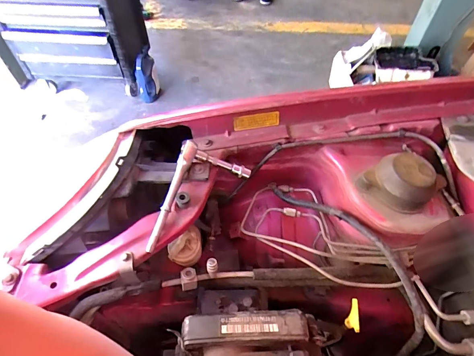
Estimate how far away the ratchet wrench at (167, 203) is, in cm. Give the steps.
Edge pixels: (192, 140), (152, 252)
Actual size parallel to the image plane ≈ 17.5 cm
Size in the image = √((192 − 152)² + (252 − 140)²) = 119 px
Focal length ≈ 300 px
Depth = focal length × actual size ÷ size in the image = 300 × 17.5 ÷ 119 = 44.1 cm
